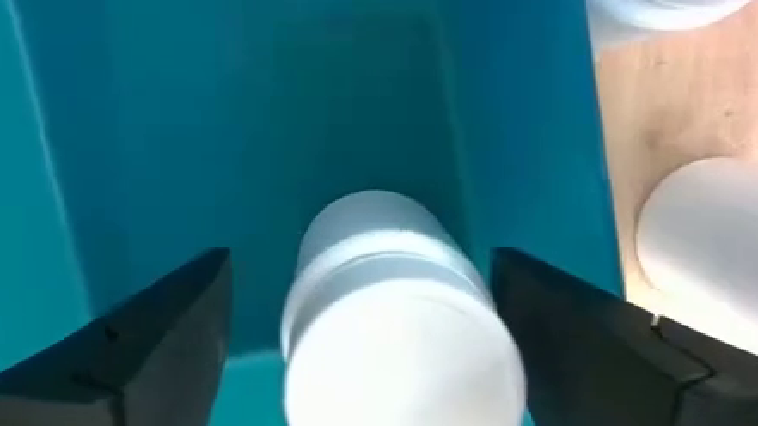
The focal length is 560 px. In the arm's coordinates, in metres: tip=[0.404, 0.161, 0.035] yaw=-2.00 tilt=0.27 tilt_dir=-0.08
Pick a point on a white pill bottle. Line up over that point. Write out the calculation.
White pill bottle: pixel (396, 340)
Spot straight below the gripper: (375, 280)
Offset right in the picture: about 0.002 m
Offset up in the picture: about 0.000 m
Picture right, in the arm's axes = (cos(yaw), sin(yaw)) = (cos(-2.00), sin(-2.00)) = (-0.416, -0.909)
Picture up, in the arm's axes = (-sin(yaw), cos(yaw)) = (0.909, -0.416)
Move = offset right * picture right + offset up * picture up = 0.002 * (-0.416, -0.909) + 0.000 * (0.909, -0.416) = (-0.001, -0.002) m
Target = tip + move = (0.404, 0.161) + (-0.001, -0.002) = (0.403, 0.159) m
Length of the move = sqrt((-0.001)^2 + (-0.002)^2) = 0.002 m
Lined up before moving (within 0.02 m)? 0.002 < 0.02, so yes
